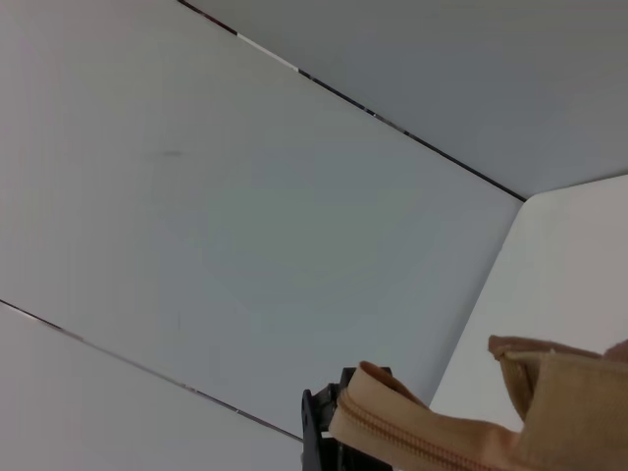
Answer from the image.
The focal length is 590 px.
> At what distance from the camera does the point at (449, 154) appear (cm)?
76.1 cm
> How far from the camera would you say the point at (451, 365) is (cm)?
73.9 cm
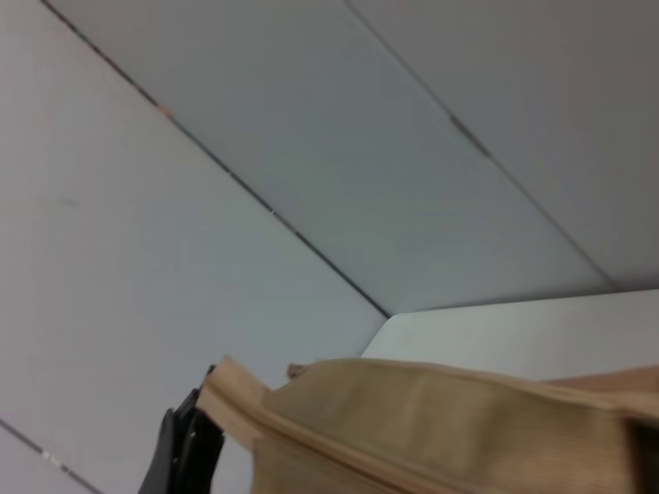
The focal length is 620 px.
> At what distance from the camera does the point at (441, 92) appear (cm)?
50.3 cm
> How far from the camera would you say the point at (618, 322) is (cm)?
51.6 cm
